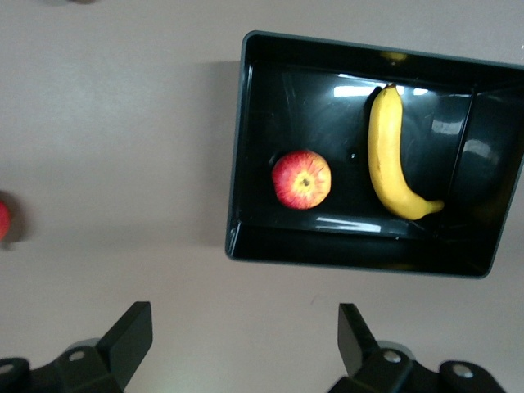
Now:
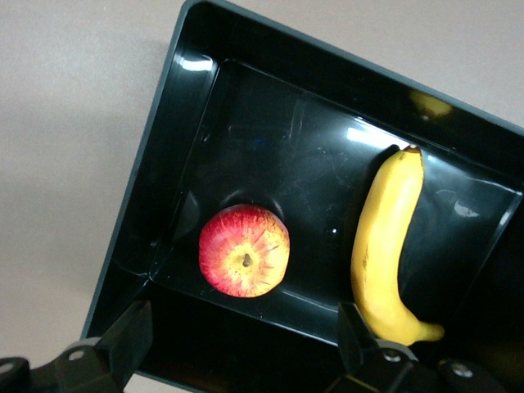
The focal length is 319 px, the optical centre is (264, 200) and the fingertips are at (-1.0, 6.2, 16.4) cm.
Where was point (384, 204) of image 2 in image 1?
[381, 127]
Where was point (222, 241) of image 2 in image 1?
[288, 173]
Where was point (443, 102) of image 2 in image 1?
[402, 53]
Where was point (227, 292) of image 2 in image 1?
[298, 207]
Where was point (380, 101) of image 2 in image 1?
[362, 62]
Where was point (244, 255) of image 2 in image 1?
[303, 180]
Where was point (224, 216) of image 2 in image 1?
[285, 159]
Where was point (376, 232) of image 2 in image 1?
[380, 146]
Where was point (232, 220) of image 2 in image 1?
[291, 159]
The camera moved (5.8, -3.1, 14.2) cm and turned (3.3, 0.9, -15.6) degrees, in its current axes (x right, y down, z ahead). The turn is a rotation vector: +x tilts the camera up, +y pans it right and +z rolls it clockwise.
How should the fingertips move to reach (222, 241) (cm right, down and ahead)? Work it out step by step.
Same point in image 1: (288, 173)
Lens distortion: small
Corrected for the turn = (288, 173) rotated by (-3.3, -0.9, 15.6) degrees = (287, 198)
Shift in x = 287 - 222 = 65 px
Pixels from centre = 287 - 264 = 23 px
Depth = (focal length * move right - pixels from centre * move ahead) / shift = (319 * 5.8 - 23 * 14.2) / 65 = (1850.2 - 326.6) / 65 = 1523.6 / 65 = 23.4 cm
Right of the camera = (x - centre x) * depth / focal length = (222 - 264) * 23.4 / 319 = -3.1 cm
Down from the camera = (y - centre y) * depth / focal length = (241 - 200) * 23.4 / 319 = 3.0 cm
Offset = (right, down, depth) - fingertips = (-3.1, 3.0, 23.4) - (-1.0, 6.2, 16.4) = (-2.1, -3.2, 7.0) cm
If I closed now, would that point be between the fingertips? no
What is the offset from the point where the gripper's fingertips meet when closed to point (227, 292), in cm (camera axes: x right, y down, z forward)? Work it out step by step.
Same point in image 1: (298, 207)
Lens distortion: small
Corrected for the turn = (298, 207) rotated by (-3.3, -0.9, 15.6) degrees = (287, 233)
Shift in x = 287 - 227 = 60 px
Pixels from centre = 287 - 264 = 23 px
Depth = (focal length * move right - pixels from centre * move ahead) / shift = (319 * 5.8 - 23 * 14.2) / 60 = (1850.2 - 326.6) / 60 = 1523.6 / 60 = 25.4 cm
Right of the camera = (x - centre x) * depth / focal length = (227 - 264) * 25.4 / 319 = -2.9 cm
Down from the camera = (y - centre y) * depth / focal length = (292 - 200) * 25.4 / 319 = 7.3 cm
Offset = (right, down, depth) - fingertips = (-2.9, 7.3, 25.4) - (-1.0, 6.2, 16.4) = (-1.9, 1.1, 9.0) cm
If I closed now, would that point be between the fingertips? no
